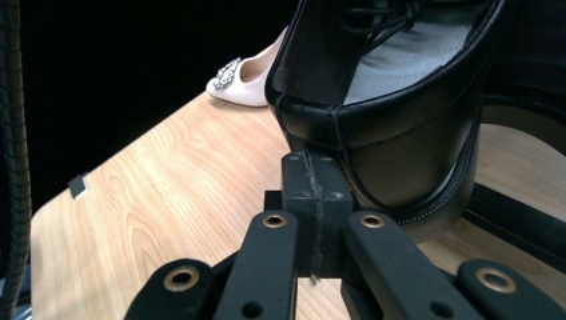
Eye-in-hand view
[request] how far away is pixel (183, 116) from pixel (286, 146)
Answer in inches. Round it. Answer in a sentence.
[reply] The distance from pixel (286, 146) to pixel (183, 116) is 8 in.
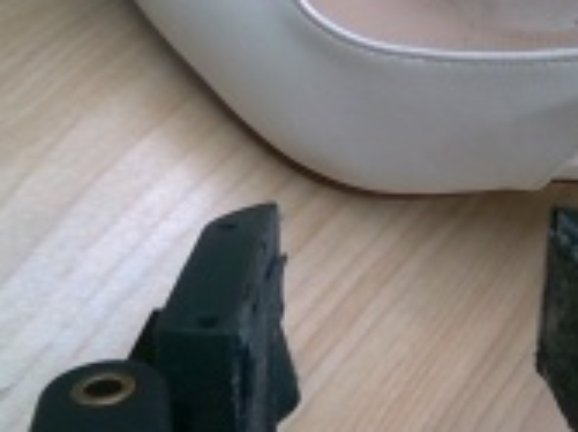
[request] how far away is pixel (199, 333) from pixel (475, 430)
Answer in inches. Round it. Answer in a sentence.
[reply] The distance from pixel (475, 430) to pixel (199, 333) is 4 in.
